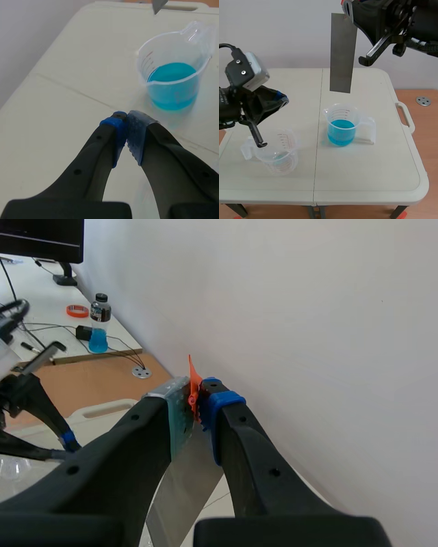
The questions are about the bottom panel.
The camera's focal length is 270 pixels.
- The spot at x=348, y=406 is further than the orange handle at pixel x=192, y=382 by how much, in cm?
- About 47.2 centimeters
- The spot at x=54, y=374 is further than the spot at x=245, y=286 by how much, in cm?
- About 14.0 centimeters
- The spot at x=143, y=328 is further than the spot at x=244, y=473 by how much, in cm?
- About 107.9 centimeters
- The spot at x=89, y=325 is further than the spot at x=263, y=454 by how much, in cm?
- About 107.7 centimeters
